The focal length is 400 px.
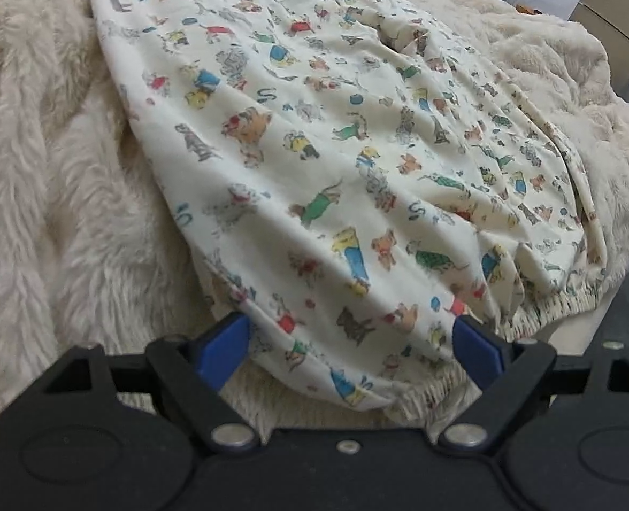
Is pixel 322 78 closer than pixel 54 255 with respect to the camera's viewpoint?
No

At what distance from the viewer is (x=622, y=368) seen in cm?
6.4

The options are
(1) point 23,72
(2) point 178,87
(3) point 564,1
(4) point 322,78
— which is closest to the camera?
(1) point 23,72

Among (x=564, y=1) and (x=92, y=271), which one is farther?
(x=564, y=1)

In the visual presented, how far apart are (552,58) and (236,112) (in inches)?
24.67

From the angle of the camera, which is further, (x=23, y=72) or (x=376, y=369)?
(x=376, y=369)

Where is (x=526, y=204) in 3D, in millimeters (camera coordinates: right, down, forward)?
(192, -44, 324)

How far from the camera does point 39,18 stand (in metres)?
0.126

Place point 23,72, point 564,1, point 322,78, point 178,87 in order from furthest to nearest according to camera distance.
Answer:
point 564,1, point 322,78, point 178,87, point 23,72

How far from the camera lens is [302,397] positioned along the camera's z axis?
18.5 centimetres

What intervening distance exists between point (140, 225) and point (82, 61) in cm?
9.5

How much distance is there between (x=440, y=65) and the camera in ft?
1.102

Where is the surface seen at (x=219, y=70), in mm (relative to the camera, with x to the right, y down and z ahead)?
(-53, -98, 195)

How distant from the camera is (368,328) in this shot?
17.8cm

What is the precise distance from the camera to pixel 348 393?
0.581ft

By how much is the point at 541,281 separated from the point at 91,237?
0.269m

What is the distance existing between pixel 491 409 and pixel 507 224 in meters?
0.221

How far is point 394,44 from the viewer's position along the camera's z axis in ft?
1.161

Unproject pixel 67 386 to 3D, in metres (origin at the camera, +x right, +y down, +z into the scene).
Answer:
(-0.055, 0.029, 0.072)

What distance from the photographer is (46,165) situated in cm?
13.3

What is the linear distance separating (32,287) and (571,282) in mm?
393

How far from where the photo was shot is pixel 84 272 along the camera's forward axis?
0.449 ft

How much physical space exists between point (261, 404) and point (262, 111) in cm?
13.6
